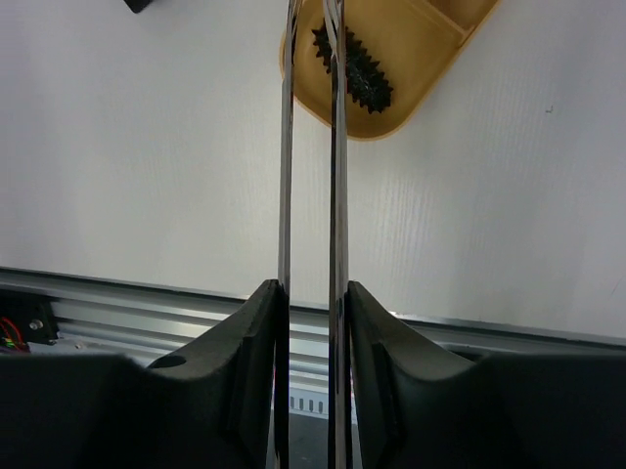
1. The yellow-orange lunch box seen at [410, 54] is how far from the camera, in mm?
274 millimeters
2. Please estimate how far the spot at pixel [24, 185] lies from the spot at pixel [380, 377]. Answer in mm.
463 millimeters
